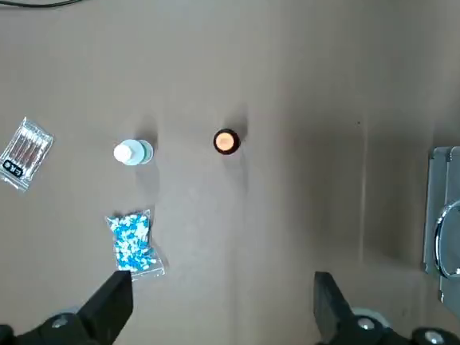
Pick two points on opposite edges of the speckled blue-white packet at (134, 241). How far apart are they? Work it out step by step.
Actual size: about 12.9 cm
Edges: (128, 215), (143, 276)
Size in the image = sqrt((143 - 128)^2 + (276 - 215)^2) = 63 px
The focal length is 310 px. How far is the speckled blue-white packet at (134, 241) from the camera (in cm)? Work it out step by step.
Depth = focal length * actual size / size in the image = 310 * 12.9 / 63 = 63.5 cm
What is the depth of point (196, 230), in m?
0.621
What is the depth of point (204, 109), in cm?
59.9
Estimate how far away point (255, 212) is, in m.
0.614
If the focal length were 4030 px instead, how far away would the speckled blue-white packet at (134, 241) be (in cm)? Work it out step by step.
Depth = focal length * actual size / size in the image = 4030 * 12.9 / 63 = 825.2 cm
